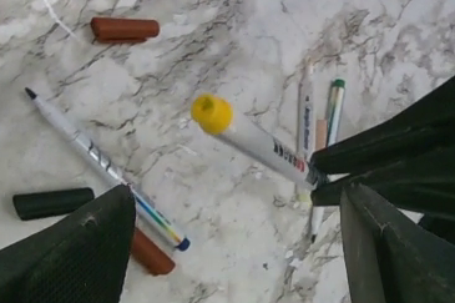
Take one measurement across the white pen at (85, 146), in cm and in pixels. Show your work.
True size: about 13.4 cm
Edge pixels: (28, 88), (186, 248)
Size in the image = sqrt((186 - 28)^2 + (248 - 88)^2) = 225 px
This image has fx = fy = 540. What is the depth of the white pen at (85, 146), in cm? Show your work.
Distance from the camera = focal length * true size / size in the image = 540 * 13.4 / 225 = 32.2 cm
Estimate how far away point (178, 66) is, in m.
0.351
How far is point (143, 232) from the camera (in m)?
0.326
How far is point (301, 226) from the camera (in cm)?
41.9
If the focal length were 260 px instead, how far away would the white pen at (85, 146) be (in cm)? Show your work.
Distance from the camera = focal length * true size / size in the image = 260 * 13.4 / 225 = 15.5 cm
